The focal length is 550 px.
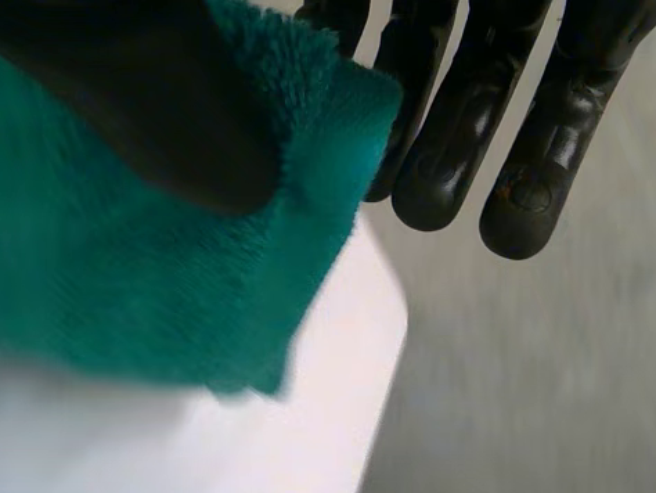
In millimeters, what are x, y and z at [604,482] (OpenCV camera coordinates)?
(382, 326, 737)

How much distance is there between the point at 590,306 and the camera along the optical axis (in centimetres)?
65.1

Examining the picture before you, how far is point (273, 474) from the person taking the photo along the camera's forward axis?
364 millimetres

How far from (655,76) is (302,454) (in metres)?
0.497

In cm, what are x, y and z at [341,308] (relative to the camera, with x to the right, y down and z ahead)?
(1.3, 6.1, 54.1)

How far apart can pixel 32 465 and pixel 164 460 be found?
73 mm

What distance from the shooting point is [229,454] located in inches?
13.14

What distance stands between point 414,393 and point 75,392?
0.586m

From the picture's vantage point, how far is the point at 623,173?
0.582 m

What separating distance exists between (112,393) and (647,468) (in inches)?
28.43

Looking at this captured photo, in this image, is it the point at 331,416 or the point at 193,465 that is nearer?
the point at 193,465

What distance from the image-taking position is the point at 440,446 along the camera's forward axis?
2.613 ft

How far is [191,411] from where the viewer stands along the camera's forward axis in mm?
320

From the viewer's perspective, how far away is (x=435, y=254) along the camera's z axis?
0.684 m

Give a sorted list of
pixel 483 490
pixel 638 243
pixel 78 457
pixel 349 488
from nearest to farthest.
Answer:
pixel 78 457
pixel 349 488
pixel 638 243
pixel 483 490

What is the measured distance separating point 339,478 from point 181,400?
175 mm

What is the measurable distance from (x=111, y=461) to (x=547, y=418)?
0.624 metres

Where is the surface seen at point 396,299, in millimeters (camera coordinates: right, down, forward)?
(86, 67, 682)

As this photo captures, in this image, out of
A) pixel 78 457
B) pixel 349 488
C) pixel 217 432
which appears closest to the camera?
pixel 78 457

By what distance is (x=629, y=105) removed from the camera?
0.555 m

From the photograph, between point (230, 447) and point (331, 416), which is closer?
point (230, 447)

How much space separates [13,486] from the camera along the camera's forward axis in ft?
0.736

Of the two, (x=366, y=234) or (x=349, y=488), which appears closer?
(x=349, y=488)
